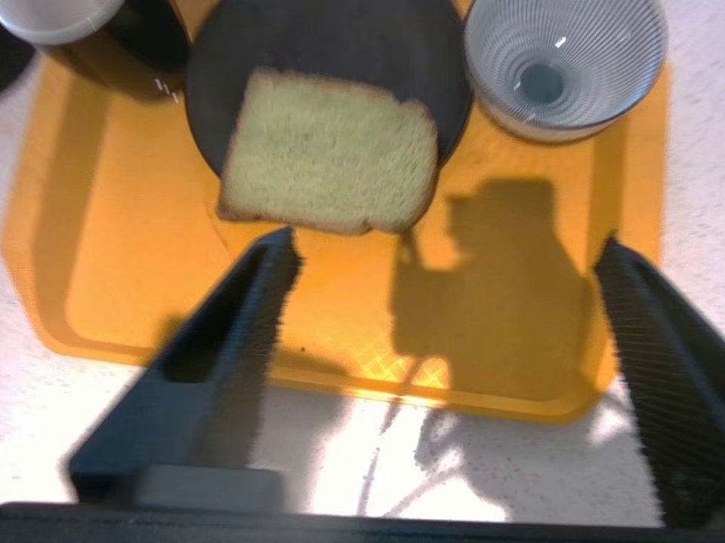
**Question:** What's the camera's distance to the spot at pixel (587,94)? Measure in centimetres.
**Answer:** Approximately 30.4 cm

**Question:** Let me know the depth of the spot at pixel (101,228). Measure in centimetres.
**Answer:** Approximately 36.1 cm

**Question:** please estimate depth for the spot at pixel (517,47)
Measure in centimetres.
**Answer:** Approximately 30.9 cm

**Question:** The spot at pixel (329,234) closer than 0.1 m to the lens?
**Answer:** Nope

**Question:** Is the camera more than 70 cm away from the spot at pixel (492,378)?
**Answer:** Nope

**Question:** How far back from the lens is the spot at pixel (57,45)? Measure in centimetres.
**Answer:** Approximately 27.8 cm

